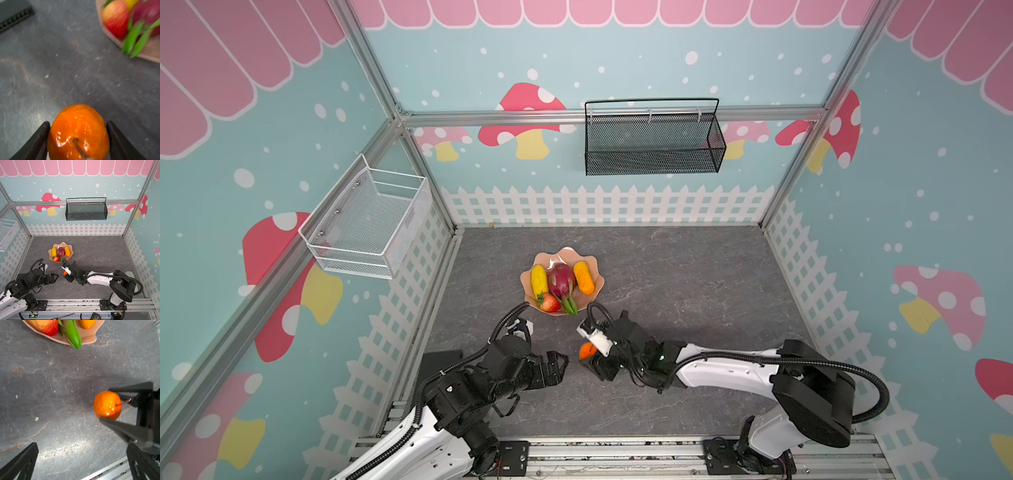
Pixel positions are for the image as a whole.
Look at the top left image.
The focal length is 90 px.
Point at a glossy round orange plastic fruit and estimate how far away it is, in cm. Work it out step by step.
Pixel: (77, 133)
Edge pixels: (49, 132), (107, 132)
Size in pixels = 107 - 49 = 58 px
Physical size ≈ 5.3 cm
Depth = focal length · physical size / size in pixels = 90 · 5.3 / 58 = 8.2 cm
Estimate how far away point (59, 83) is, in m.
0.208
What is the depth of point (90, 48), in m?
0.236
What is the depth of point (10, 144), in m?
0.171
